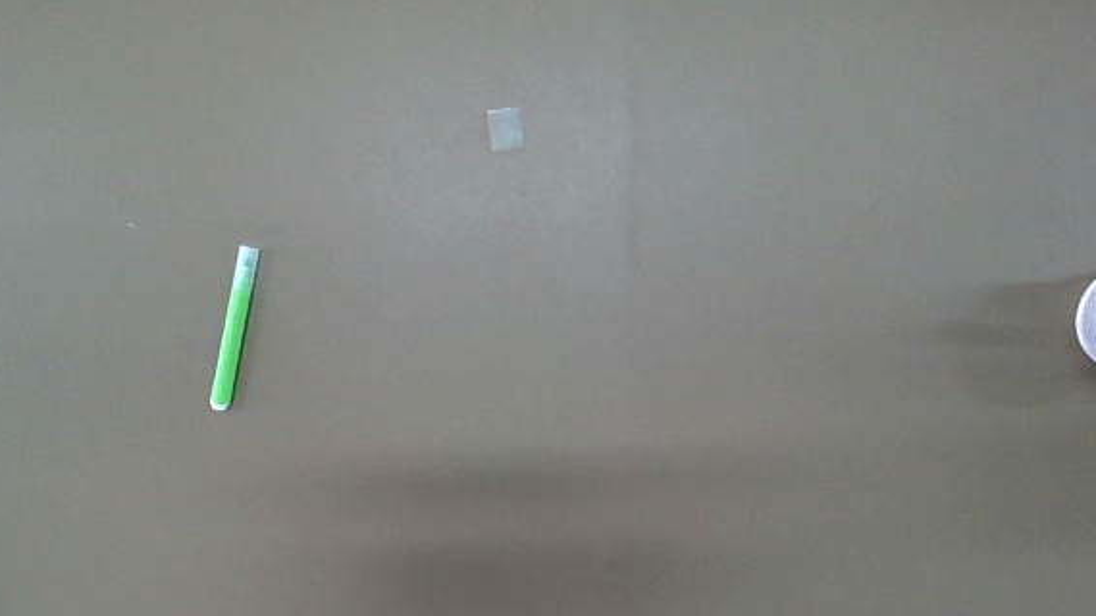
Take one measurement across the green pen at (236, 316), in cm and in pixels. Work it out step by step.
Actual size ≈ 13.2 cm
Opposite edges: (219, 411), (250, 246)
Size in pixels = √((250 − 219)² + (411 − 246)²) = 168 px
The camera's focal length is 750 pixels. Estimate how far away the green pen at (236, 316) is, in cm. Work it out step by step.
Depth = focal length × actual size / size in pixels = 750 × 13.2 / 168 = 58.9 cm
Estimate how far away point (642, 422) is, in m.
0.57
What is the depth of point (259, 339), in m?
0.58
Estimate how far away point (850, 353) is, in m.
0.55
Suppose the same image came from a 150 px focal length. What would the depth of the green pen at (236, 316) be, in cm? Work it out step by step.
Depth = focal length × actual size / size in pixels = 150 × 13.2 / 168 = 11.8 cm
